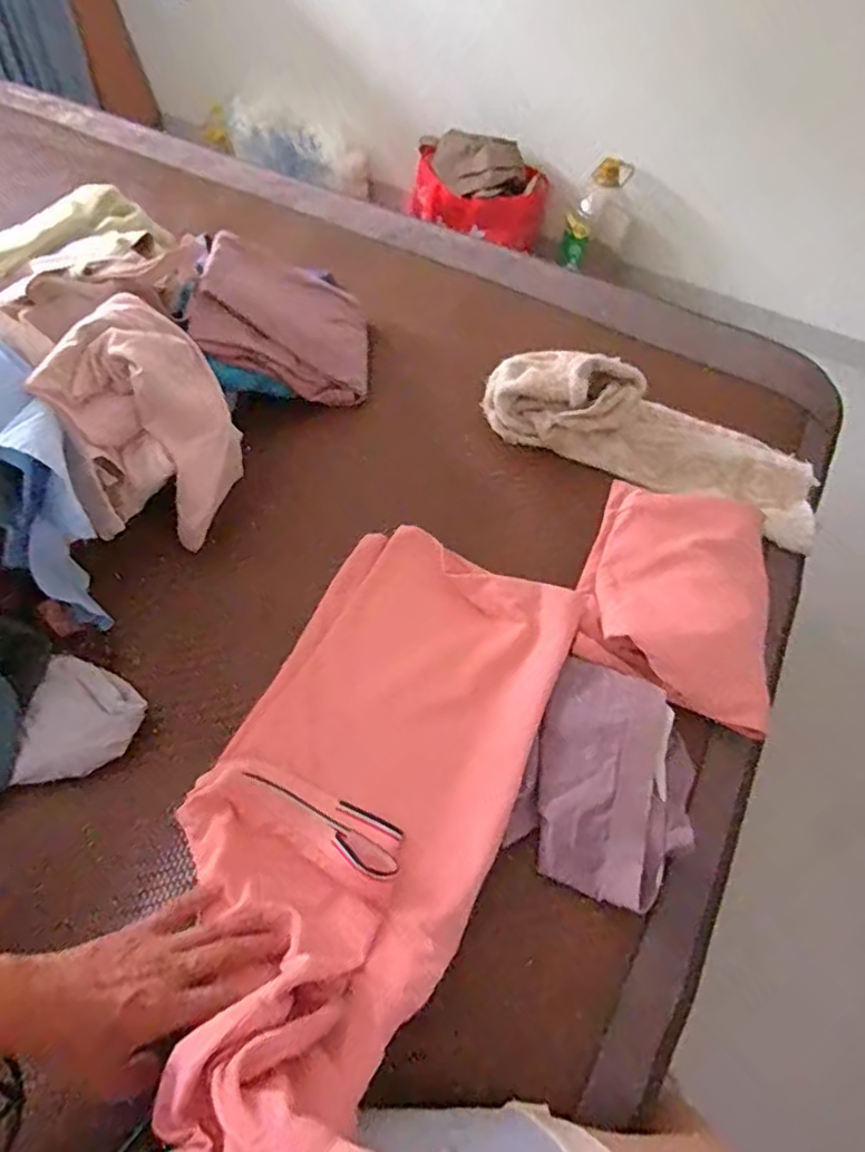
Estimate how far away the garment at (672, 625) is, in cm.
65.3
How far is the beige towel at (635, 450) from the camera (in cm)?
76.8
